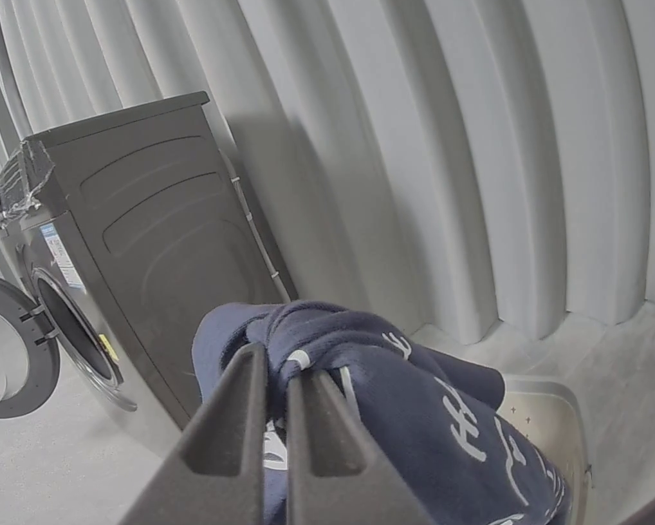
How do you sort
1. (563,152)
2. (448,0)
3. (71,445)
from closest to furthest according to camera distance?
(448,0) < (563,152) < (71,445)

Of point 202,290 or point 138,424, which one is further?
point 138,424

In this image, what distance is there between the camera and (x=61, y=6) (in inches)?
30.13

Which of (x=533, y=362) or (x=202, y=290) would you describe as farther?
(x=533, y=362)

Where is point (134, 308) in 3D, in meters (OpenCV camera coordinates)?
(-0.311, 0.090, 0.506)

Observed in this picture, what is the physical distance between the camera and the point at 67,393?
1206 mm

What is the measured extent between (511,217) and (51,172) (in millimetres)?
888

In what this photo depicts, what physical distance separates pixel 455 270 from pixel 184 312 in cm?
62.1

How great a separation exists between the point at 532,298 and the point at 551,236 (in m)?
0.158

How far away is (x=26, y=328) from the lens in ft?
2.298

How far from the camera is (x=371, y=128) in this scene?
30.80 inches

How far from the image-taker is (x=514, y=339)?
0.884 meters

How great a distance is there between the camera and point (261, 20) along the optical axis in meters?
0.640

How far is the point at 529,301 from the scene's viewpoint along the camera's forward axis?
2.628ft

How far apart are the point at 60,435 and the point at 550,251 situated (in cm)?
163.1

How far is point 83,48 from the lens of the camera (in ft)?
2.808

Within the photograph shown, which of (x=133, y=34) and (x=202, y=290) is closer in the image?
(x=202, y=290)

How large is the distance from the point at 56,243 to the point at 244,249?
0.403 metres

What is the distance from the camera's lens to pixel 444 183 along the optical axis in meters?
0.710

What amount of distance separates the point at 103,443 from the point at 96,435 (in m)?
0.066

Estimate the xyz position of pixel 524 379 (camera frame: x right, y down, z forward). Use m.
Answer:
(0.249, 0.157, 0.406)

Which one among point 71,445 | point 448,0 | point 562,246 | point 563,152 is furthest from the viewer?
point 71,445

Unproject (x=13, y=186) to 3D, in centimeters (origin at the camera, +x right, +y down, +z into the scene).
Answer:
(-52.0, -9.5, 40.0)
